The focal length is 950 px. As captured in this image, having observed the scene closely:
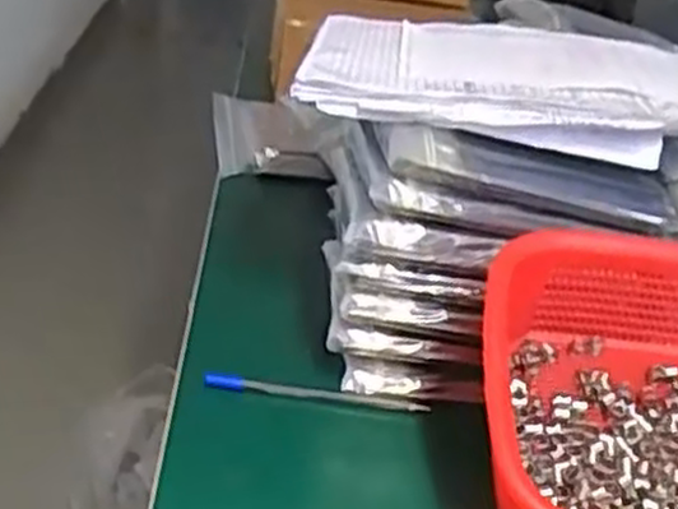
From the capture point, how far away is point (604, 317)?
1.919 ft

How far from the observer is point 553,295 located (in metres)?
0.57

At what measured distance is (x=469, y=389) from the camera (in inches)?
24.08

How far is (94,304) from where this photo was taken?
225.2cm

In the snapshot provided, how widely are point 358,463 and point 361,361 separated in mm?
77

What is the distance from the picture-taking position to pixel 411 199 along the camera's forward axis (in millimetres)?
577

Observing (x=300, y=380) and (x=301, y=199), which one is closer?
(x=300, y=380)

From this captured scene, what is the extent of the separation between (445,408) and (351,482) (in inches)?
3.38

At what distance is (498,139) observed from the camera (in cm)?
59.2

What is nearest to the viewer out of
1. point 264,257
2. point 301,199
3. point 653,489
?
point 653,489

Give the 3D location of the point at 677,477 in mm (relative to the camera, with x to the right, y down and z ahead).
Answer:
(182, 120, 506)

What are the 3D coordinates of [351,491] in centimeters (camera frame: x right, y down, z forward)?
(0.8, 16.4, 64.3)

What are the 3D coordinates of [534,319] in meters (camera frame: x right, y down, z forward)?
(0.117, 0.040, 0.576)

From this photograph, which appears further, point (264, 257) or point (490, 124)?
point (264, 257)

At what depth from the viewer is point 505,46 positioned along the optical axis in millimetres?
746

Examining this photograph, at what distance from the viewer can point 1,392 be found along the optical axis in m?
1.94

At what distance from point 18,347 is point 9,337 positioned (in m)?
0.04

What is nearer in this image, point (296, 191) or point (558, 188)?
point (558, 188)

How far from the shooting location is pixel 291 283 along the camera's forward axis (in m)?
0.74

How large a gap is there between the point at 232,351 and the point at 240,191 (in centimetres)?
34.2

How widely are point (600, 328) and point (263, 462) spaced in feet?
0.76

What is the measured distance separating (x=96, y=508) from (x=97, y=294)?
799 mm

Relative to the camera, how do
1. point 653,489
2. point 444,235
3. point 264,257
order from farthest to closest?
point 264,257
point 444,235
point 653,489
